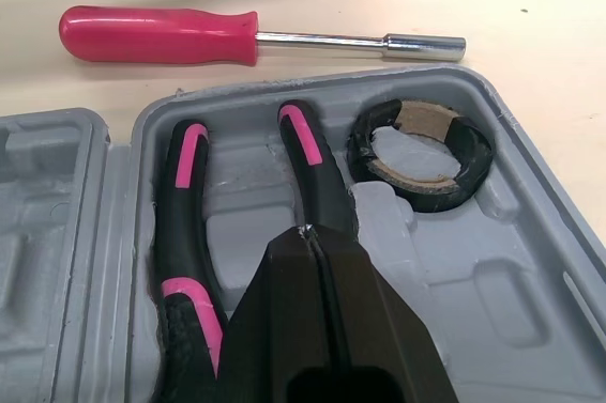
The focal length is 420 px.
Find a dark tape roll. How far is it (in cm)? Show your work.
Location: (433, 121)
Edges: (356, 122), (479, 183)
Size in the image = √((479 − 356)² + (183 − 122)²) = 137 px
Actual size ≈ 4.3 cm
Distance = focal length × actual size ÷ size in the image = 420 × 4.3 ÷ 137 = 13.2 cm
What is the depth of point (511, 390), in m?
0.103
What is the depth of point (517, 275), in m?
0.121
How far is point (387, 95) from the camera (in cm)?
14.8
